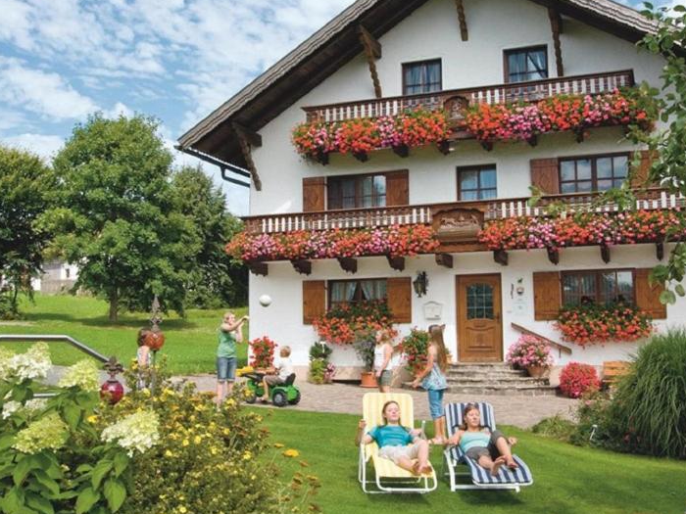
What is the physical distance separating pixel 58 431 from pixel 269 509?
75.2 inches

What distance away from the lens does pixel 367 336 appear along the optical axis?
2050 centimetres

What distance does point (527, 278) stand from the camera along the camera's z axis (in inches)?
785

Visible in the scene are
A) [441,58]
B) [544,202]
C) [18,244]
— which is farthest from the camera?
[18,244]

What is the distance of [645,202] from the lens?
61.0ft

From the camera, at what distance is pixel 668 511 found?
8.43 meters

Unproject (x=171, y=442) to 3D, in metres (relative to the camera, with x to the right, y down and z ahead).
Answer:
(-1.07, 1.15, 4.76)

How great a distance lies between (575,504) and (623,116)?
39.9ft

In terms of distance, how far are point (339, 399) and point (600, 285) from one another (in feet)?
24.2

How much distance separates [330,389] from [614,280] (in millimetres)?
7701

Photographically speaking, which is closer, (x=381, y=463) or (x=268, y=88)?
(x=381, y=463)

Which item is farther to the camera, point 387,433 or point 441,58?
point 441,58

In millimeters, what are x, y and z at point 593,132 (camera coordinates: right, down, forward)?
(6468, -3216, 19683)

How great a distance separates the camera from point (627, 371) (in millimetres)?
11993

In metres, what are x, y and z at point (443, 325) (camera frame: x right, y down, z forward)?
(2.69, 1.83, 20.47)

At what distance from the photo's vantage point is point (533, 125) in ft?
62.1

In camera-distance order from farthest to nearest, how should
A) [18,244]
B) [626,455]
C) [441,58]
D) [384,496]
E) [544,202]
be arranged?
[18,244] > [441,58] > [544,202] > [626,455] > [384,496]

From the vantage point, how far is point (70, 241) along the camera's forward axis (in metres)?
38.9

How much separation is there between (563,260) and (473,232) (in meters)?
2.48

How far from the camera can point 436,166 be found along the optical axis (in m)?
21.0

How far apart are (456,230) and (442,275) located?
1.72m

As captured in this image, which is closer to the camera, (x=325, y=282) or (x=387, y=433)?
(x=387, y=433)

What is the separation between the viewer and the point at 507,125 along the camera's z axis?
753 inches
